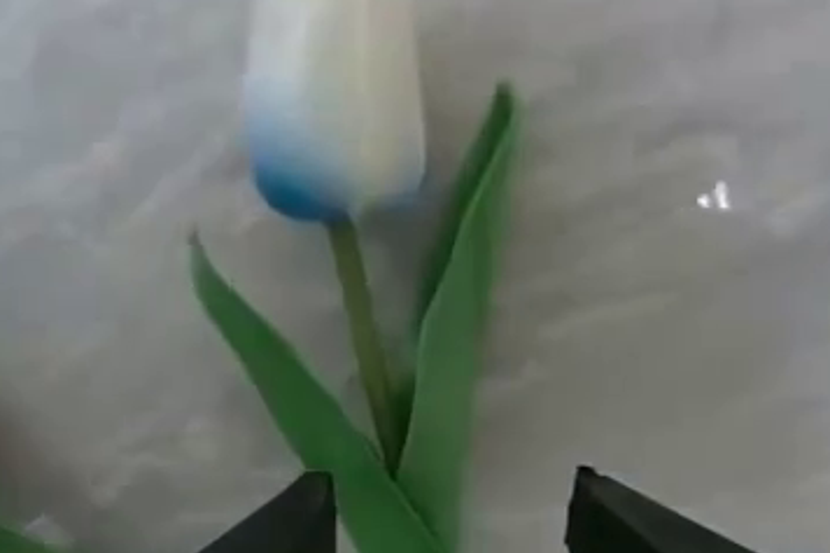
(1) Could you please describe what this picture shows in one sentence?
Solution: A white and blue tulip, which looks artificial, with a green stem and leaves lies against a greyish, slightly shiny surface, with the dark tips of a gripper at the bottom edge.
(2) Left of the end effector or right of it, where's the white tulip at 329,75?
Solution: left
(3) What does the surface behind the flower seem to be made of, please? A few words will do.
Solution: Possibly wrinkled, shiny plastic sheeting.
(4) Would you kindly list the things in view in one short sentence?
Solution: I can see a tulip with a stem and green leaves, a greyish surface, two dark gripper tips and a bit of something green in the bottom left corner.
